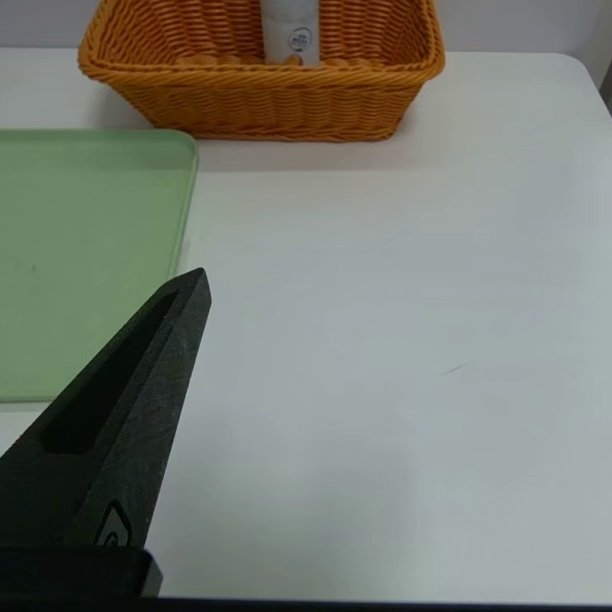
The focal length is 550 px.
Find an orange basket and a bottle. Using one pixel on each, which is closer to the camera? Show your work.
Orange basket: pixel (174, 49), depth ≈ 56.7 cm
Bottle: pixel (287, 31), depth ≈ 46.2 cm
Comparison: 46.2 < 56.7
Closer to the camera: bottle
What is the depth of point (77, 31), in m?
0.580
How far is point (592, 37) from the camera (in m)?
0.621
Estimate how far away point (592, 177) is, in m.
0.497
